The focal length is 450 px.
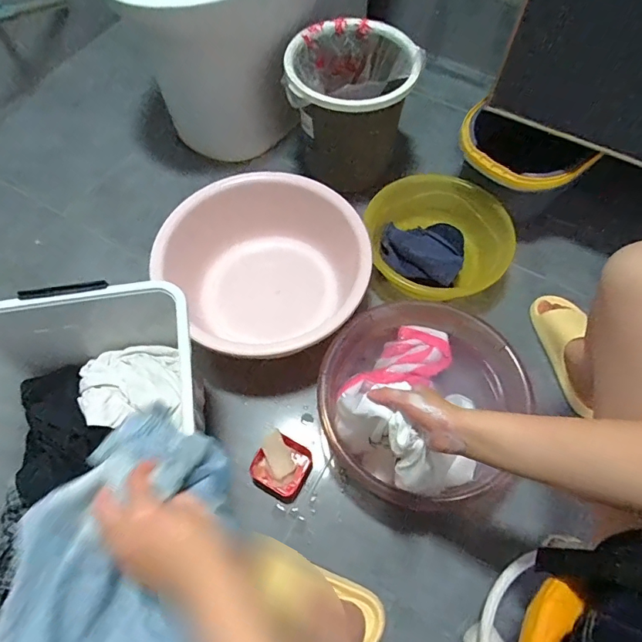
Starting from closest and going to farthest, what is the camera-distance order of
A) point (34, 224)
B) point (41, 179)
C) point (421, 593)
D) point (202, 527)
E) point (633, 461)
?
point (202, 527)
point (633, 461)
point (421, 593)
point (34, 224)
point (41, 179)

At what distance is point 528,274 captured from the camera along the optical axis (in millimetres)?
945

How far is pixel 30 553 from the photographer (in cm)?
41.9

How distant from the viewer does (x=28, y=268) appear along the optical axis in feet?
3.159

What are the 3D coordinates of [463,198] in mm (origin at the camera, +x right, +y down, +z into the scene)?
(302, -260, 960)

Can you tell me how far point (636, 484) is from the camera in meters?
0.397

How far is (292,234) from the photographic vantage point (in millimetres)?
922

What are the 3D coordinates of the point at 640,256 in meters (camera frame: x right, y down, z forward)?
(0.327, -0.066, 0.464)

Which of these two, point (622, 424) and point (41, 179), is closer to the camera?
point (622, 424)

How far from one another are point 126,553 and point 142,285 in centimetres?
36.5

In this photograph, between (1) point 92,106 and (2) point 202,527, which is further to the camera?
(1) point 92,106

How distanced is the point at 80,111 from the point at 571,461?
1.432 metres

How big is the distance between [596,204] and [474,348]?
1.448 feet

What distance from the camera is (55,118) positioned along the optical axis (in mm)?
1239

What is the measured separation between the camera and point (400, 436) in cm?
54.8

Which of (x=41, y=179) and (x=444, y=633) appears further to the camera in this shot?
(x=41, y=179)

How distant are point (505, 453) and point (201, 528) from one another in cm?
30.6

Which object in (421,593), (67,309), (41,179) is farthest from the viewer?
(41,179)

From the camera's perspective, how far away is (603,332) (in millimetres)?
478

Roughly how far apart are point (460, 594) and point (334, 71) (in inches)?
39.51

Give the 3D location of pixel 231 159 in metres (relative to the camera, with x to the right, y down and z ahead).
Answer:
(-0.225, -0.409, 1.143)

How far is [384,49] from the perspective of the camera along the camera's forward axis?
930 mm

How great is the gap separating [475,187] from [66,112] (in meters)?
1.111
